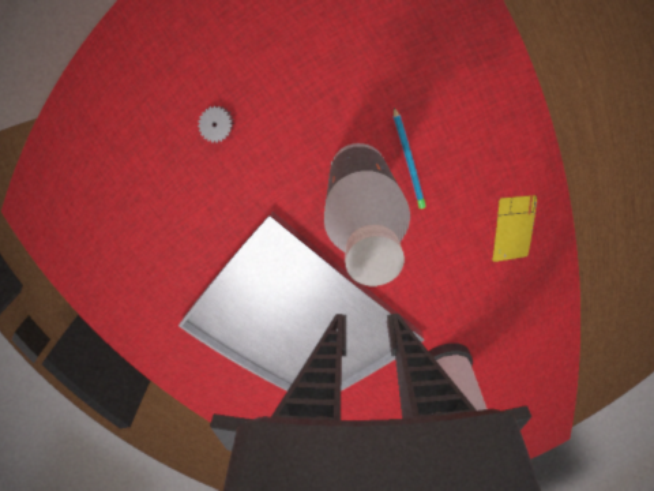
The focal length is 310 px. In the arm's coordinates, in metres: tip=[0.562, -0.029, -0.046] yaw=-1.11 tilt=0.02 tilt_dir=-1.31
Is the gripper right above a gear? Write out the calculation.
Gear: at (221, 124)
Where the gripper would land: (360, 259)
Offset right in the image ~ -0.129 m
Offset up in the image ~ 0.073 m
Image right, in the arm's axes = (cos(yaw), sin(yaw)) = (cos(-1.11), sin(-1.11)) = (0.445, -0.896)
Image up, in the arm's axes = (-sin(yaw), cos(yaw)) = (0.896, 0.445)
Move = offset right * image right + offset up * image up = -0.129 * (0.445, -0.896) + 0.073 * (0.896, 0.445) = (0.008, 0.148) m
Target = tip + move = (0.562, -0.029) + (0.008, 0.148) = (0.570, 0.119) m
Length of the move = sqrt(0.008**2 + 0.148**2) = 0.148 m
Lined up (within 0.02 m)? 0.148 >= 0.02, so no
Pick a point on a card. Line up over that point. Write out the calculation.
Card: at (514, 227)
Where the gripper would land: (360, 259)
Offset right in the image ~ 0.197 m
Offset up in the image ~ -0.041 m (measured in the arm's xy plane; from this camera angle, the point appears above the landing spot)
Image right, in the arm's axes = (cos(yaw), sin(yaw)) = (cos(-1.11), sin(-1.11)) = (0.445, -0.896)
Image up, in the arm's axes = (-sin(yaw), cos(yaw)) = (0.896, 0.445)
Move = offset right * image right + offset up * image up = 0.197 * (0.445, -0.896) + (-0.041) * (0.896, 0.445) = (0.051, -0.195) m
Target = tip + move = (0.562, -0.029) + (0.051, -0.195) = (0.613, -0.224) m
Length of the move = sqrt(0.051**2 + (-0.195)**2) = 0.202 m
Lined up before the move (within 0.02 m)? 0.202 >= 0.02, so no
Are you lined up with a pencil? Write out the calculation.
Pencil: at (409, 158)
Where the gripper would land: (360, 259)
Offset right in the image ~ 0.054 m
Offset up in the image ~ 0.035 m
Image right, in the arm's axes = (cos(yaw), sin(yaw)) = (cos(-1.11), sin(-1.11)) = (0.445, -0.896)
Image up, in the arm's axes = (-sin(yaw), cos(yaw)) = (0.896, 0.445)
Move = offset right * image right + offset up * image up = 0.054 * (0.445, -0.896) + 0.035 * (0.896, 0.445) = (0.055, -0.033) m
Target = tip + move = (0.562, -0.029) + (0.055, -0.033) = (0.617, -0.062) m
Length of the move = sqrt(0.055**2 + (-0.033)**2) = 0.064 m
Lined up (within 0.02 m)? 0.064 >= 0.02, so no
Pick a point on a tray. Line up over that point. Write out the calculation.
Tray: at (289, 308)
Where the gripper would land: (360, 259)
Offset right in the image ~ -0.080 m
Offset up in the image ~ -0.159 m
Image right, in the arm's axes = (cos(yaw), sin(yaw)) = (cos(-1.11), sin(-1.11)) = (0.445, -0.896)
Image up, in the arm's axes = (-sin(yaw), cos(yaw)) = (0.896, 0.445)
Move = offset right * image right + offset up * image up = -0.080 * (0.445, -0.896) + (-0.159) * (0.896, 0.445) = (-0.178, 0.001) m
Target = tip + move = (0.562, -0.029) + (-0.178, 0.001) = (0.384, -0.028) m
Length of the move = sqrt((-0.178)**2 + 0.001**2) = 0.178 m
Lined up before the move (within 0.02 m)? 0.178 >= 0.02, so no
